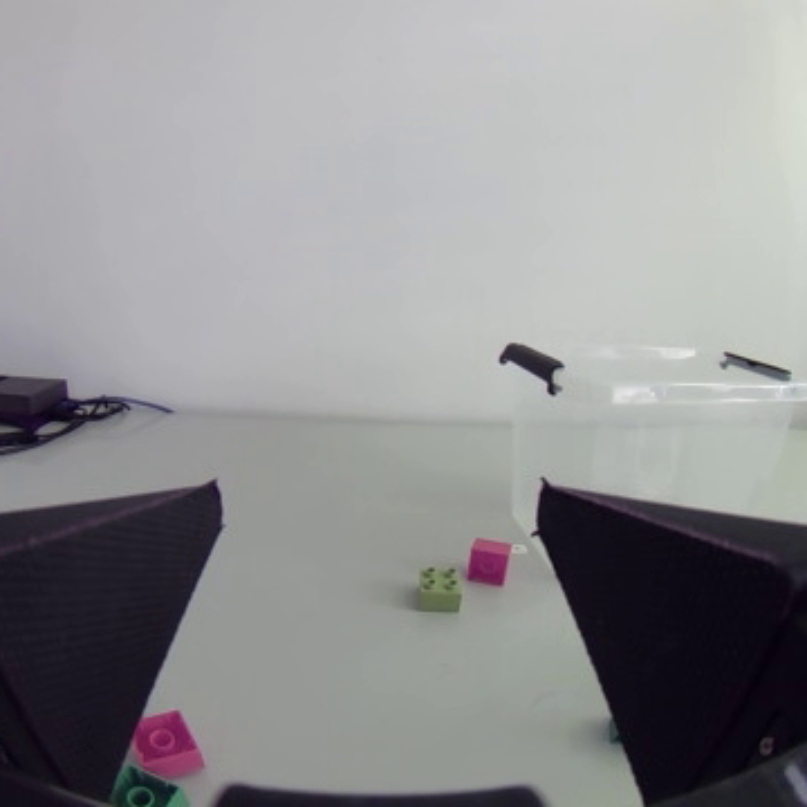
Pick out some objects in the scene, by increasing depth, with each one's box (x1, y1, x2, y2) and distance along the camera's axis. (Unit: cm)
pink toy block: [132, 711, 204, 778]; 18.9 cm
green toy block: [417, 567, 462, 612]; 34.8 cm
pink toy block: [469, 538, 511, 585]; 38.3 cm

